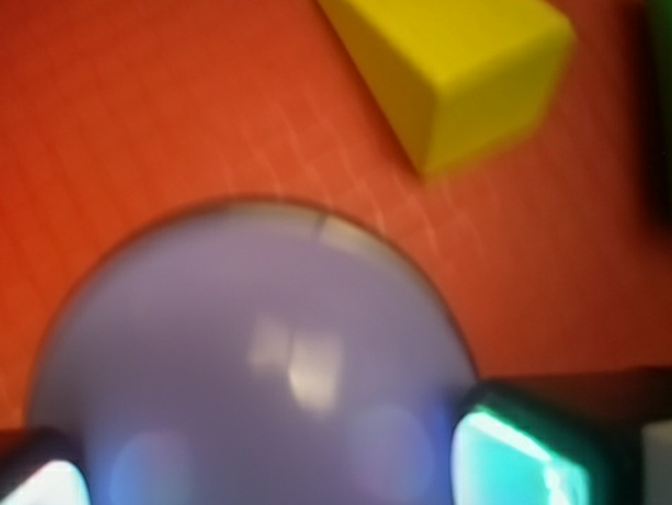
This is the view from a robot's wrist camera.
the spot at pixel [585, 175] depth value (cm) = 10.6
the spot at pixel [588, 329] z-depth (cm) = 10.0
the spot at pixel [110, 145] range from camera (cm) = 9.3
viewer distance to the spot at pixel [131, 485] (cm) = 6.9
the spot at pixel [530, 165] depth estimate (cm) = 10.4
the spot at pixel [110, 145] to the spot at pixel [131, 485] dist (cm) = 6.7
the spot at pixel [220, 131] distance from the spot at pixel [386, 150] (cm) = 3.4
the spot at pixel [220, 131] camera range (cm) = 9.6
